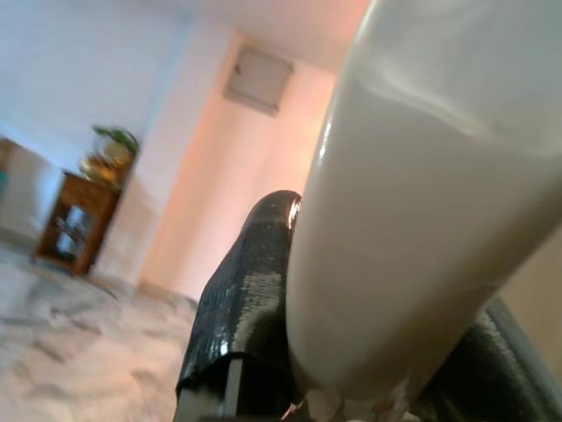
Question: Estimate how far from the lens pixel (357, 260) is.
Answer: Approximately 6.4 centimetres.

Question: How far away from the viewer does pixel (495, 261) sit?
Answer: Approximately 6.0 centimetres.

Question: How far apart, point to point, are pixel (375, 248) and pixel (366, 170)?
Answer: Approximately 1.4 centimetres.

